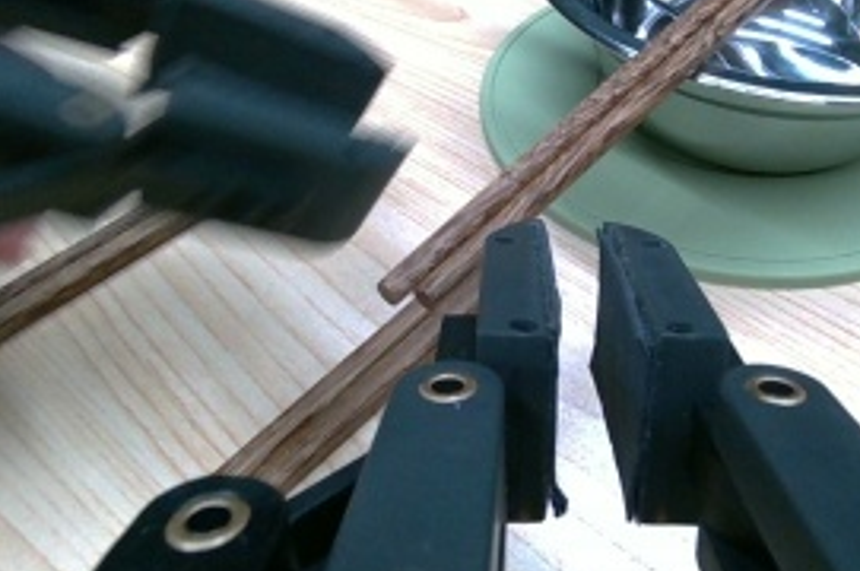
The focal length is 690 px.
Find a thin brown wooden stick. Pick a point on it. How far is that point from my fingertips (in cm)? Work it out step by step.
Where the fingertips would meet: pixel (570, 299), depth ≈ 11.2 cm
Thin brown wooden stick: pixel (604, 118), depth ≈ 13.4 cm
Ahead = object depth − fingertip depth = 13.4 − 11.2 = 2.2 cm
Right of the fingertips ≈ 0.8 cm
Down from the fingertips ≈ -3.4 cm
Distance = √(ahead² + right² + down²) = √(2.2² + 0.8² + (-3.4)²) = 4.1 cm
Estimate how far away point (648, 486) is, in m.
0.08
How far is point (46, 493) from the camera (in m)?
0.14
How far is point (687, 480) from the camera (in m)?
0.08
